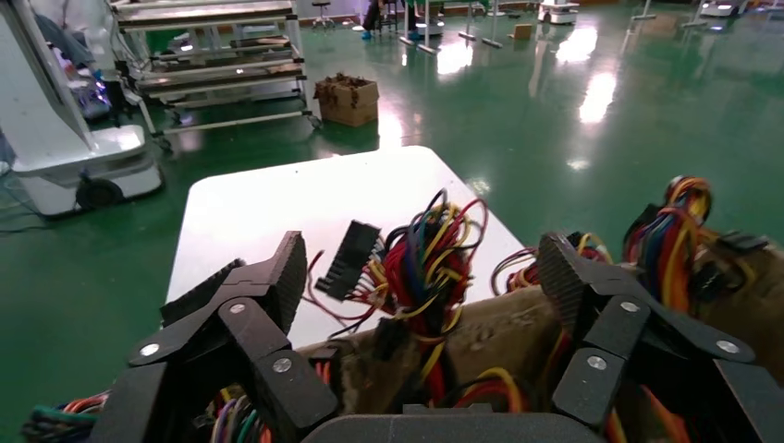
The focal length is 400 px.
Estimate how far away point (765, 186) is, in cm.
220.1
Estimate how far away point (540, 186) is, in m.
2.250
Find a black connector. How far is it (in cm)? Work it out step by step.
Position in the image: (361, 242)
Edge pixels: (330, 296), (371, 226)
Size in pixels = √((371 − 330)² + (296 − 226)²) = 81 px
Actual size ≈ 5.0 cm
Depth = focal length × actual size / size in pixels = 400 × 5.0 / 81 = 24.7 cm
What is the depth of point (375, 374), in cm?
20.7
